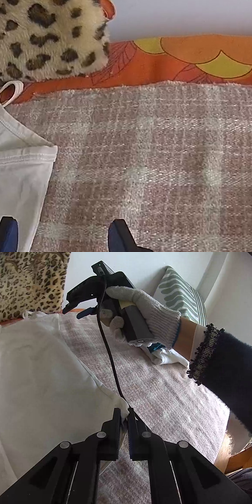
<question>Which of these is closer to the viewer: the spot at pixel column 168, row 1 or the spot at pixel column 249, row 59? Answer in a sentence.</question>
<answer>In the comparison between the spot at pixel column 168, row 1 and the spot at pixel column 249, row 59, the closer to the camera is the spot at pixel column 249, row 59.</answer>
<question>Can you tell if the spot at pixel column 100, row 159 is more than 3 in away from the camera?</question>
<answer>Yes.</answer>
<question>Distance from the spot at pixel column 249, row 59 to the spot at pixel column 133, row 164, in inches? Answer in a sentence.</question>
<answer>Taking depth into account, the spot at pixel column 133, row 164 and the spot at pixel column 249, row 59 are 5.5 in apart.</answer>
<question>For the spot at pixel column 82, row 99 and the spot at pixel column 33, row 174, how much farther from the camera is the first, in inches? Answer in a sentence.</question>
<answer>Relative to the spot at pixel column 33, row 174, the spot at pixel column 82, row 99 is further back by 1.7 in.</answer>
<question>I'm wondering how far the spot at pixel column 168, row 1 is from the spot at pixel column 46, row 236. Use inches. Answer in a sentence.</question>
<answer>Between the spot at pixel column 46, row 236 and the spot at pixel column 168, row 1, the distance is 10.4 in.</answer>
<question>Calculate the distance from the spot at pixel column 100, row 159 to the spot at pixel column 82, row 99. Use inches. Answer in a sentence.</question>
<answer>The estimated distance from the spot at pixel column 82, row 99 to the spot at pixel column 100, row 159 is 2.5 in.</answer>
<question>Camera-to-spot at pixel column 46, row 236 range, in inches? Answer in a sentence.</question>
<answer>The estimated depth of the spot at pixel column 46, row 236 from the camera is 5.9 in.</answer>
